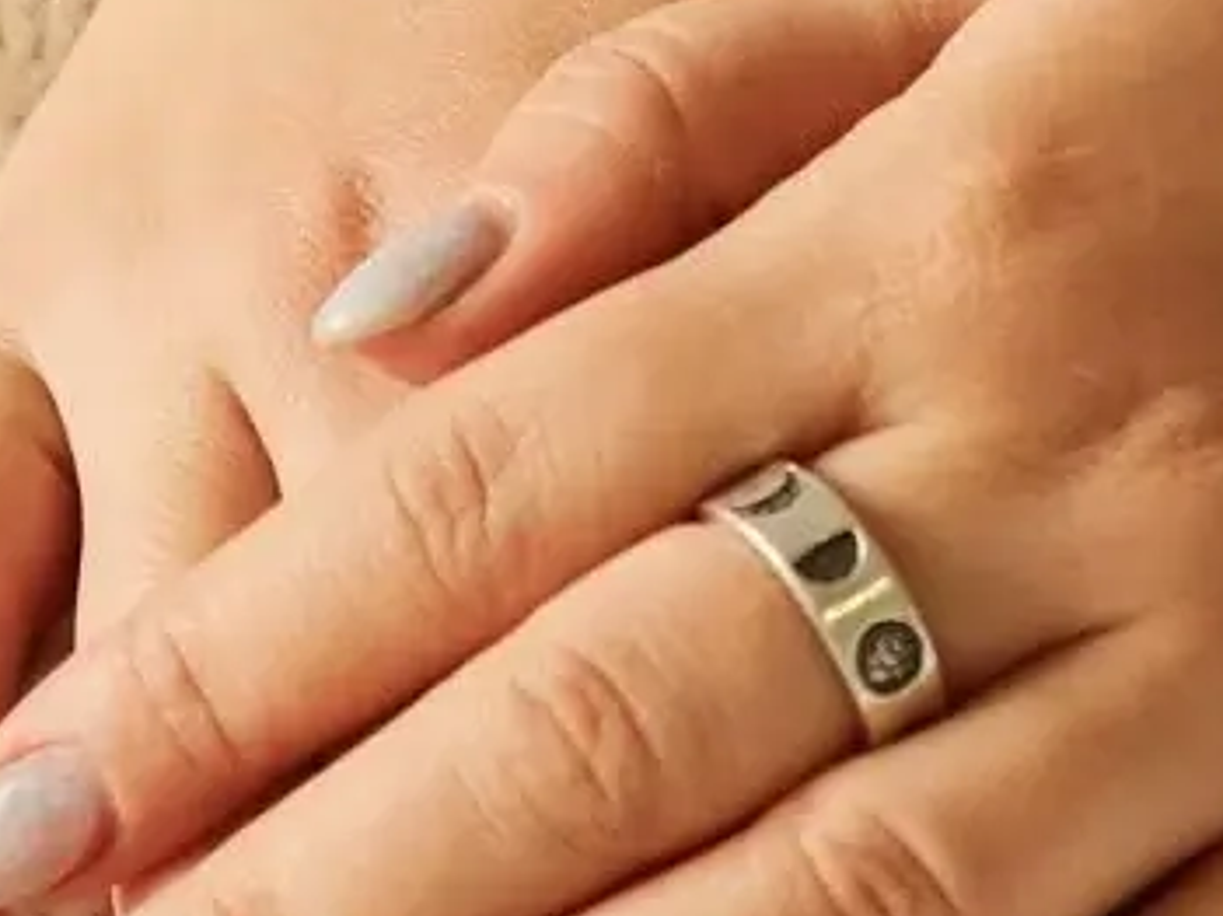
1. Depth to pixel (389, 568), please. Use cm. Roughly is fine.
About 39 centimeters.
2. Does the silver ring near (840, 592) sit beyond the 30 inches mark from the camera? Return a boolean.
False
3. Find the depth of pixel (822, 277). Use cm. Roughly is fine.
About 39 centimeters.
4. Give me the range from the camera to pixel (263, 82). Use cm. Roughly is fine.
About 43 centimeters.
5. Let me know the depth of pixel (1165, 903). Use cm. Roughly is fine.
About 39 centimeters.
